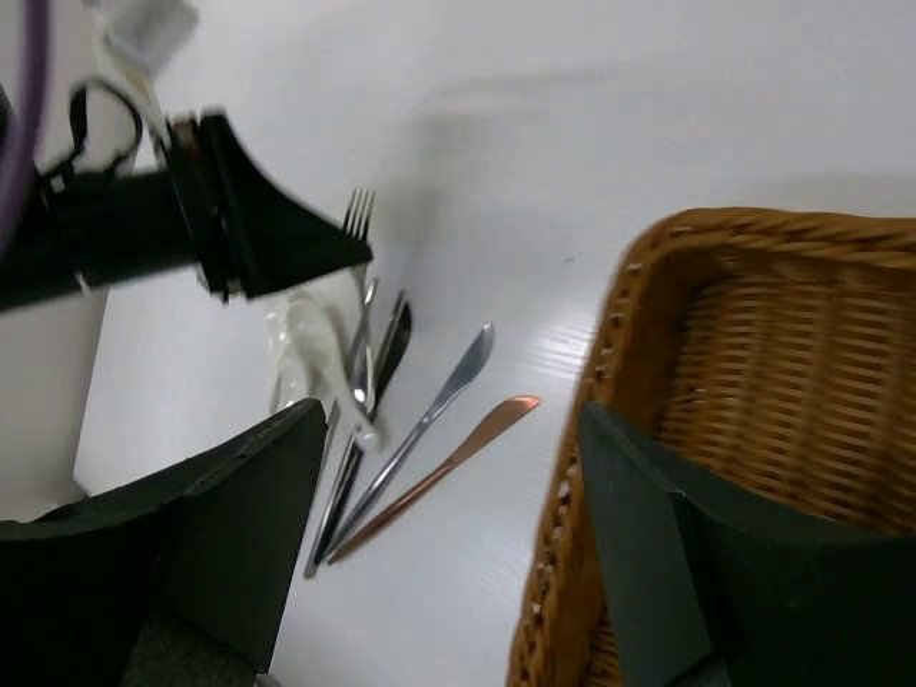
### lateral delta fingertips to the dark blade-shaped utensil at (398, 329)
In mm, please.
left 47 mm

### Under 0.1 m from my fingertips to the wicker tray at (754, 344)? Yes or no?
no

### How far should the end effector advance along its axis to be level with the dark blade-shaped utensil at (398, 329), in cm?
roughly 18.4 cm

